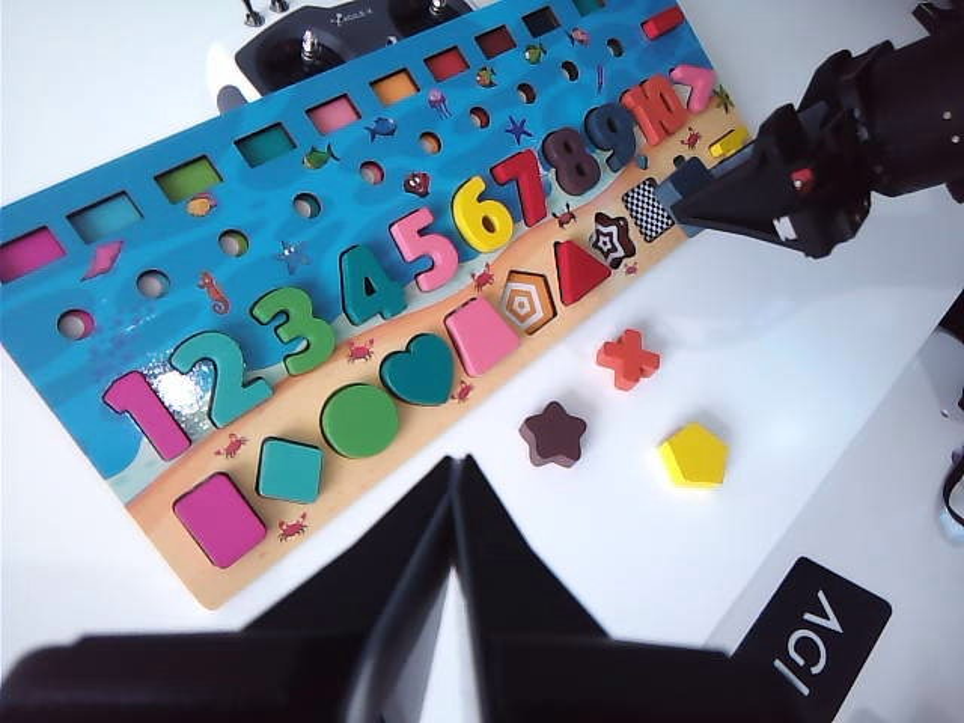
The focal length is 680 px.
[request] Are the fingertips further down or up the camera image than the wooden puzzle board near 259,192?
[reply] down
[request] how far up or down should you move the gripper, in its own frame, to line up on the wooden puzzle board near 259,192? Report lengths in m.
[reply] 0.009 m up
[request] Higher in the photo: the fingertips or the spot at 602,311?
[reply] the spot at 602,311
